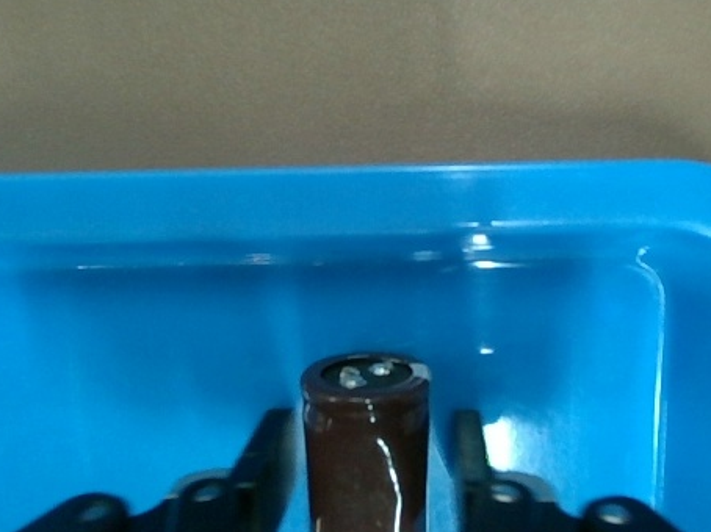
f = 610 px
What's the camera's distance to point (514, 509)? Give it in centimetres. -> 11.2 cm
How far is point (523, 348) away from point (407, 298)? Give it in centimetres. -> 3.2 cm
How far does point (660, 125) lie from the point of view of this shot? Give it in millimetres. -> 140 mm
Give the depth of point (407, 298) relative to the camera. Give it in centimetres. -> 15.0 cm
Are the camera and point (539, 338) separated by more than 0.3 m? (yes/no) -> no
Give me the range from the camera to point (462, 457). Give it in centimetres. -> 13.6 cm
